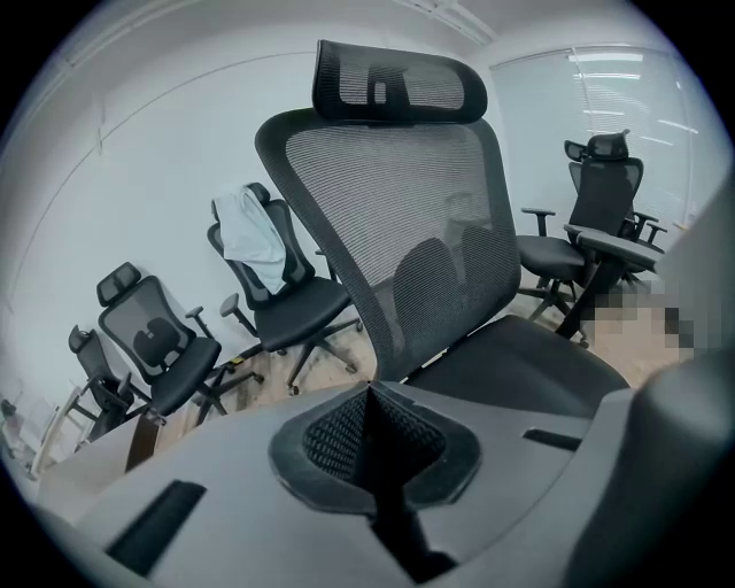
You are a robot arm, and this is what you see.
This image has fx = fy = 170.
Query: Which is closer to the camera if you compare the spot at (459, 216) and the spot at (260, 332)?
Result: the spot at (459, 216)
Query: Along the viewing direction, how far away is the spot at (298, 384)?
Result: 970 mm
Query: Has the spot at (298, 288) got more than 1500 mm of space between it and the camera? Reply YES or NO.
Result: NO
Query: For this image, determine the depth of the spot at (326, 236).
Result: 224 mm
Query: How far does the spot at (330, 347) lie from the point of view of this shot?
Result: 1018 mm
